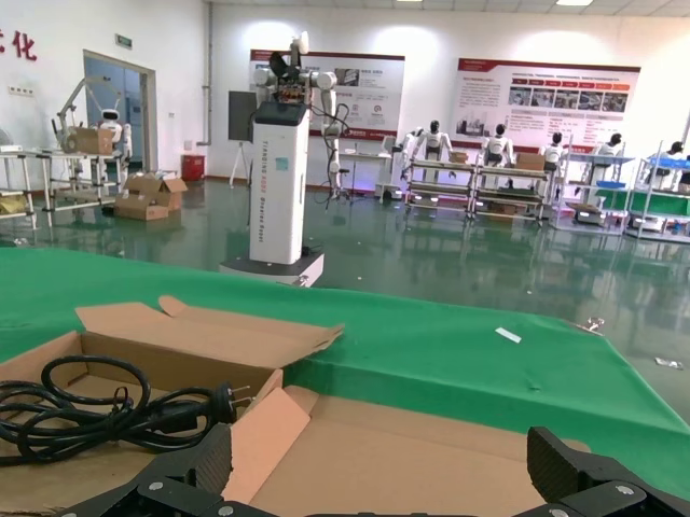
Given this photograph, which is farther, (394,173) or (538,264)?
(394,173)

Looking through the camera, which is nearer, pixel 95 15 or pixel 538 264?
pixel 538 264

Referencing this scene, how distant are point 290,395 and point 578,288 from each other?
355.9cm

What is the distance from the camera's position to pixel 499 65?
5.947 meters

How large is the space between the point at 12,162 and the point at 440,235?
4.528 meters

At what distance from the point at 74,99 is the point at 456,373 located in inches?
234.05

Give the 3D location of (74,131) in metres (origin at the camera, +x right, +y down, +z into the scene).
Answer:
(-2.951, -1.402, 4.528)

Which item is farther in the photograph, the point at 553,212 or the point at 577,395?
the point at 553,212

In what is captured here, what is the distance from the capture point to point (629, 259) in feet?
14.425

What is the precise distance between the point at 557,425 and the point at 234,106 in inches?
269.61

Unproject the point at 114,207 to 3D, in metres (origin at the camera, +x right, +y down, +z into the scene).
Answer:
(-2.636, -0.611, 4.757)

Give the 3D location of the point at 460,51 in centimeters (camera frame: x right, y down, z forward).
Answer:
(162.9, -301.7, 601.8)

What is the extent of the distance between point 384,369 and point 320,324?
0.179 metres

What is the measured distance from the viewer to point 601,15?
5.639 m

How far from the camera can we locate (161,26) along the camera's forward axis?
5875 millimetres

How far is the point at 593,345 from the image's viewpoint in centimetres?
65.0

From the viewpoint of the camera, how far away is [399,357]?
57.8 centimetres

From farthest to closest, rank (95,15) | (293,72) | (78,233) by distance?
(95,15)
(78,233)
(293,72)

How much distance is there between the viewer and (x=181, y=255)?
3554 millimetres

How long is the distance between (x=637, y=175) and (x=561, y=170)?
0.897 m

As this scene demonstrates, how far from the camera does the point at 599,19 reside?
5.650 meters

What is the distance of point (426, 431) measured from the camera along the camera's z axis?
436mm

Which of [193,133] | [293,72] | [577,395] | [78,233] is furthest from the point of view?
[193,133]
